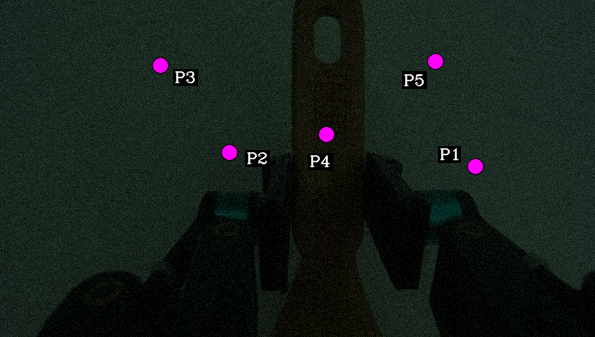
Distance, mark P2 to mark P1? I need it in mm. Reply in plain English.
Measured point to point, mark P2 and mark P1 are 127mm apart.

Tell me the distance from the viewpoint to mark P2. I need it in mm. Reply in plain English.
Mark P2 appears at a camera distance of 156mm.

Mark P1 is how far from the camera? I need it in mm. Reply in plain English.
The distance between the lens and mark P1 is 158mm.

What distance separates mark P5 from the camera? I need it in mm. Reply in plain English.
Seen from the camera, mark P5 lies at a depth of 176mm.

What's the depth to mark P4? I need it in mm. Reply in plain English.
The distance from the camera to mark P4 is 87mm.

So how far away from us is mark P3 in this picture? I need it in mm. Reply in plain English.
From the viewpoint of this photo, mark P3 is 170mm away.

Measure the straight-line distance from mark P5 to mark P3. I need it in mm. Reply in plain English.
A straight line from mark P5 to mark P3 would be 157mm long.

